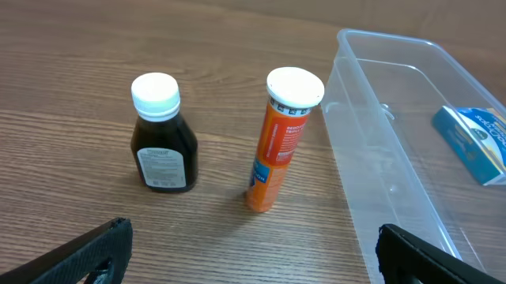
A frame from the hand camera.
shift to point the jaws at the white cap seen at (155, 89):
left 6.3 cm / up 3.0 cm
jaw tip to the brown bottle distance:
11.6 cm
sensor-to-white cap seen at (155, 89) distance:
16.5 cm
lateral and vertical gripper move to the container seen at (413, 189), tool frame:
right 10.3 cm / down 2.7 cm
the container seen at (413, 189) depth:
16.3 cm
